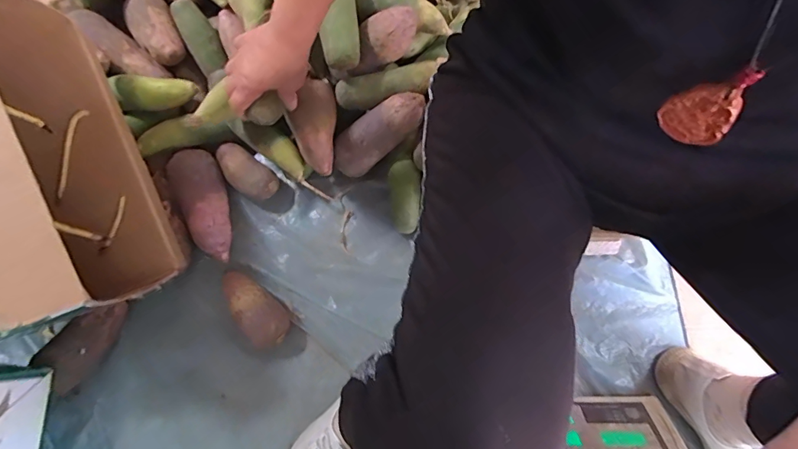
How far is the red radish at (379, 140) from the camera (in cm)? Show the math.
Edges: (336, 168), (422, 95)
Actual size ≈ 17.4 cm
Size in the image = √((422 - 336)² + (168 - 95)²) = 113 px
Focal length ≈ 420 px
Depth = focal length · actual size / size in the image = 420 · 17.4 / 113 = 64.7 cm
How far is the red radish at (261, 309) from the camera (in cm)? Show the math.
Edges: (222, 278), (282, 339)
Actual size ≈ 13.0 cm
Size in the image = √((282 - 222)² + (339 - 278)²) = 86 px
Depth = focal length · actual size / size in the image = 420 · 13.0 / 86 = 63.5 cm
